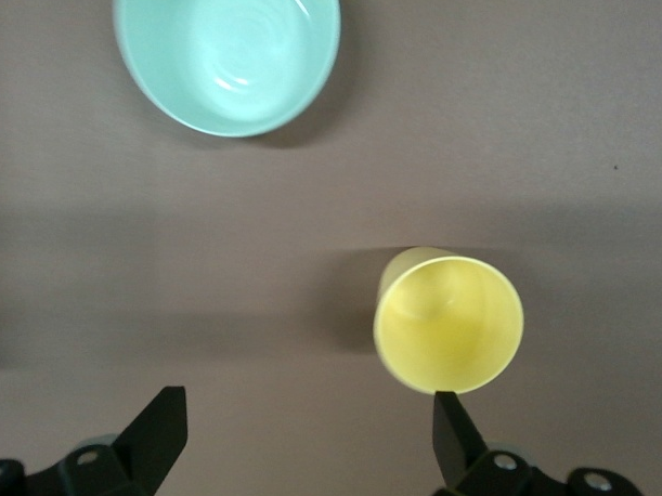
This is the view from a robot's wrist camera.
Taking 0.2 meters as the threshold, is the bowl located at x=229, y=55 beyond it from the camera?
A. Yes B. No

A

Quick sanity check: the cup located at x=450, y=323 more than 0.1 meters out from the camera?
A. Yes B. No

A

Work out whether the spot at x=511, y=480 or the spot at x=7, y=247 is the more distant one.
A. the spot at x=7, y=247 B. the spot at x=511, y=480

A

